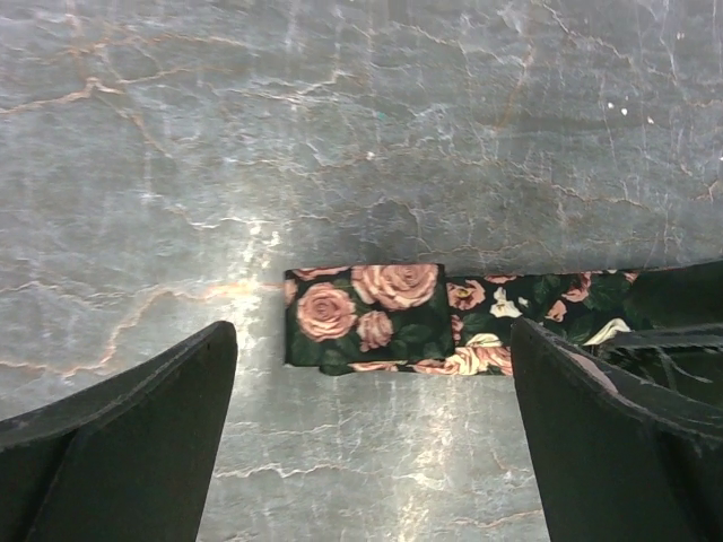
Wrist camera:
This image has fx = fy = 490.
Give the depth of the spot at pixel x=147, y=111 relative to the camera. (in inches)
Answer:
8.5
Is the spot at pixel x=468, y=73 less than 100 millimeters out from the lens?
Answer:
no
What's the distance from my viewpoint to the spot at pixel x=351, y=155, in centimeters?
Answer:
22.0
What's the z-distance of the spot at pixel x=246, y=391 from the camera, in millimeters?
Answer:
223
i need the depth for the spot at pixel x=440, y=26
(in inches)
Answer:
8.6
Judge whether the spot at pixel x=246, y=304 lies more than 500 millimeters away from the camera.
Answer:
no
